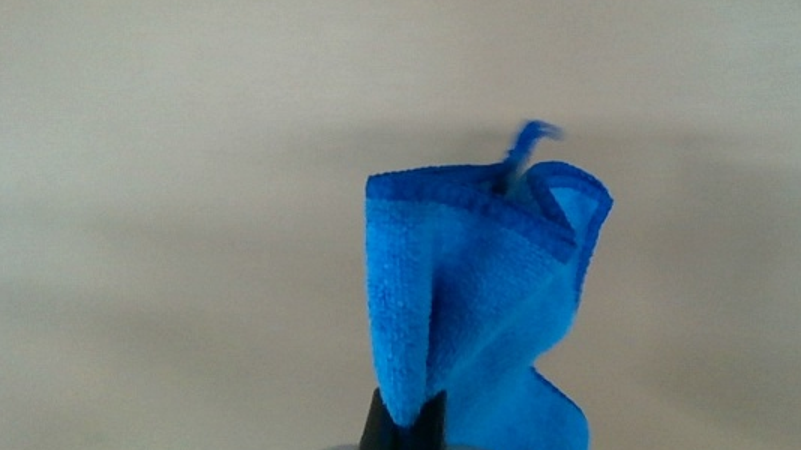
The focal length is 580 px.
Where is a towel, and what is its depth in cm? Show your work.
Pixel: (479, 249)
Edges: (367, 303), (579, 298)
Size in pixels = √((579 − 367)² + (303 − 298)²) = 212 px
Actual size ≈ 5.9 cm
Distance from the camera = focal length × actual size / size in pixels = 580 × 5.9 / 212 = 16.1 cm
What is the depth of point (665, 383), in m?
0.35
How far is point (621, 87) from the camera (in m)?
0.33
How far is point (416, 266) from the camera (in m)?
0.15
